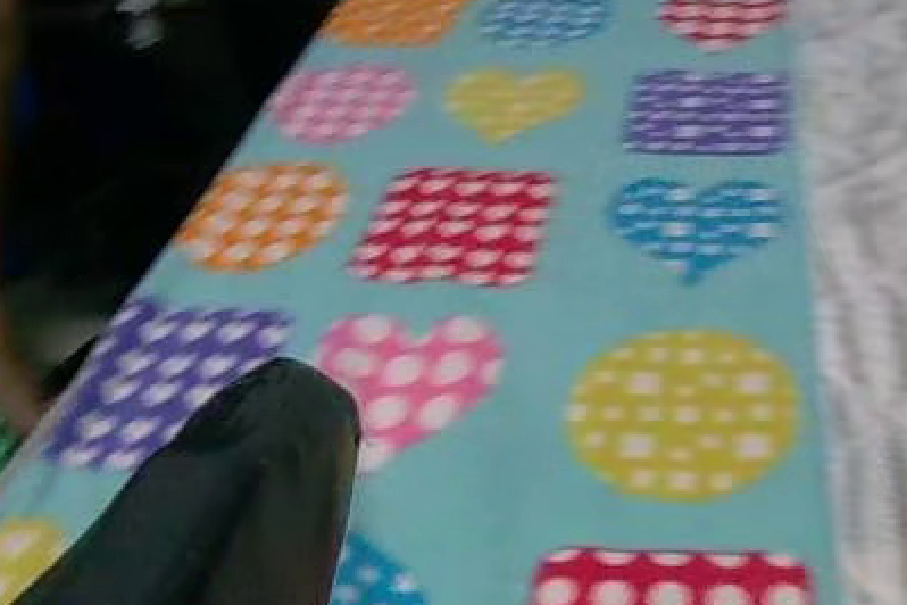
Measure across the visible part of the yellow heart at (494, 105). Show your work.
Real size ≈ 11.5 cm
Edges: (446, 105), (573, 105)
Size in pixels = 573 - 446 = 127 px
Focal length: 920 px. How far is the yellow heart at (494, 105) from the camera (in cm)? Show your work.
Depth = focal length * real size / size in pixels = 920 * 11.5 / 127 = 83.3 cm
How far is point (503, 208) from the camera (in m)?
0.712
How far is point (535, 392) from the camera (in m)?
0.568
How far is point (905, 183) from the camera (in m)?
0.707
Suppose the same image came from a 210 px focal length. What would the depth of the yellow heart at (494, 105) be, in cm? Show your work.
Depth = focal length * real size / size in pixels = 210 * 11.5 / 127 = 19.0 cm
